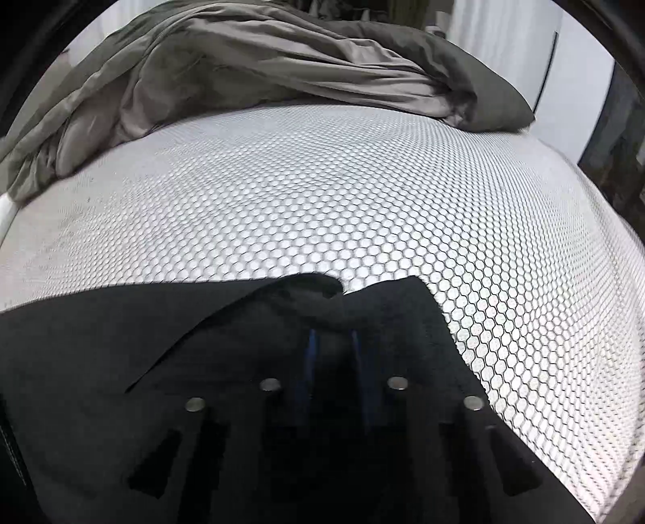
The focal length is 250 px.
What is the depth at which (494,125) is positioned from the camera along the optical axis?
1.285 feet

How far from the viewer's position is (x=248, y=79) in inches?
15.16

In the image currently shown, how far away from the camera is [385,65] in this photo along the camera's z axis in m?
0.375

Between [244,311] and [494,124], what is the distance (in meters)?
0.607

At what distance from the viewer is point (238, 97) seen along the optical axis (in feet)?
1.378

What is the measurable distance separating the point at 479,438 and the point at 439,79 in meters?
0.627

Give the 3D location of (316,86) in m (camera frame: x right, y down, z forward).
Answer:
(-0.030, -0.395, 0.411)

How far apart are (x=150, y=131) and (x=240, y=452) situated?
624mm

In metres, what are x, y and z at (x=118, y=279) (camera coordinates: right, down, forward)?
(-0.172, 0.005, 0.144)

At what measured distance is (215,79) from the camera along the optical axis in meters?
0.368

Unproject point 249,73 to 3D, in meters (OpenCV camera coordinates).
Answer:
(-0.172, -0.423, 0.372)

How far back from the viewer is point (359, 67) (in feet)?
1.204

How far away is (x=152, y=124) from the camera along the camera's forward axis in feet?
1.208

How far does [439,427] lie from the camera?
0.210 feet

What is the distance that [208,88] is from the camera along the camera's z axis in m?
0.384

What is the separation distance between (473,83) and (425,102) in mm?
132
